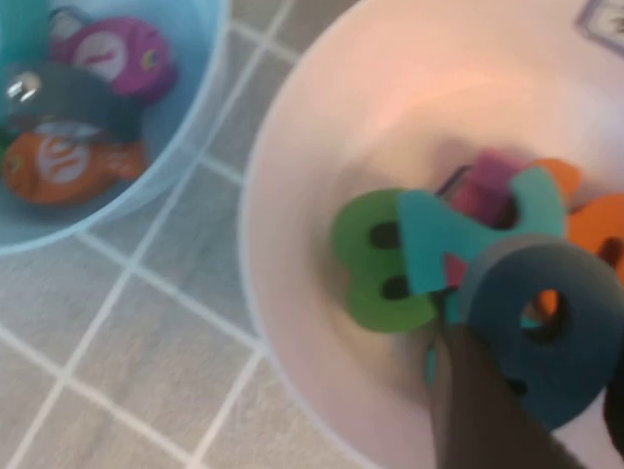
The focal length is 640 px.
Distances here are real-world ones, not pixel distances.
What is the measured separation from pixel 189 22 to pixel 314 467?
0.452 ft

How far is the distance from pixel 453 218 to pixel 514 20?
0.052 metres

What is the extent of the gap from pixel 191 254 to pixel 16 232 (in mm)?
49

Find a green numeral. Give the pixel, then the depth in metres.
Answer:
[375, 263], 0.171 metres

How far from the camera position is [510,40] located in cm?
16.8

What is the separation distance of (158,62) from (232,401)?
101 mm

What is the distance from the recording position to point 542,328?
0.395 ft

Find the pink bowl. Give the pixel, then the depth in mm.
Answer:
[395, 113], 182 mm

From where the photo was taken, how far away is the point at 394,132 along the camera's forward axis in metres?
0.184

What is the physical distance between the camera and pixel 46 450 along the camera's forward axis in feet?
0.637

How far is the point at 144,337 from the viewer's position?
7.59 inches

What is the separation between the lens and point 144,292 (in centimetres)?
19.4

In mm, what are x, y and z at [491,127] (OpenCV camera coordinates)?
(50, -30, 182)

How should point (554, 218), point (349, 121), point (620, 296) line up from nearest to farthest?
point (620, 296)
point (554, 218)
point (349, 121)

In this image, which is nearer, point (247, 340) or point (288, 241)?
point (288, 241)

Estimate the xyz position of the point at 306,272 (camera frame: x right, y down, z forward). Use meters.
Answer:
(-0.001, 0.010, 0.172)

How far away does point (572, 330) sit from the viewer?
4.42 inches

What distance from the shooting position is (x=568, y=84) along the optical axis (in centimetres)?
17.5

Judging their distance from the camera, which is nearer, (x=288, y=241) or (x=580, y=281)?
(x=580, y=281)
